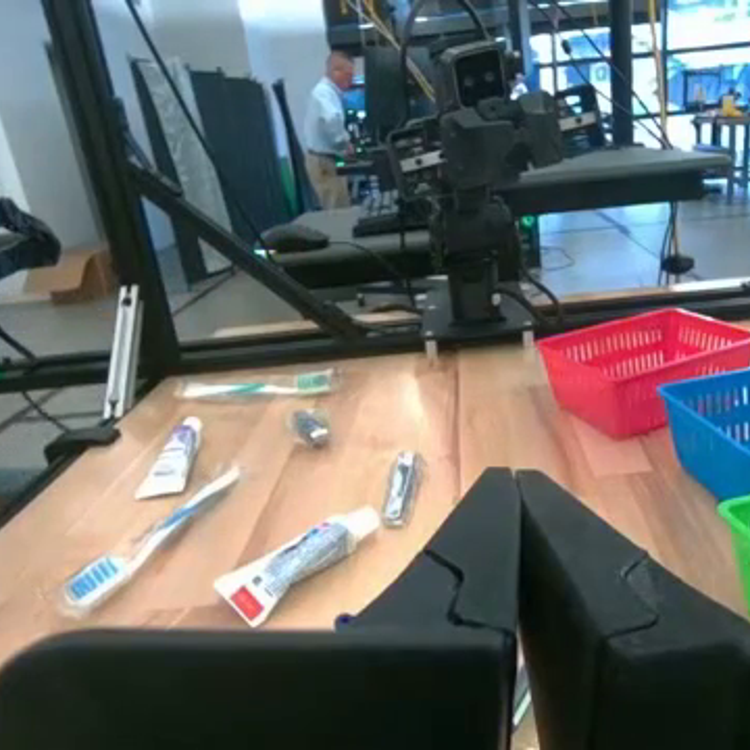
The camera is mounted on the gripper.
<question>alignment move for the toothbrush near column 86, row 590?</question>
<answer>left: 22.2 cm; down: 18.9 cm</answer>
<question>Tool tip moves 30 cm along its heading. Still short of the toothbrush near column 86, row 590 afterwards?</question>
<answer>no</answer>
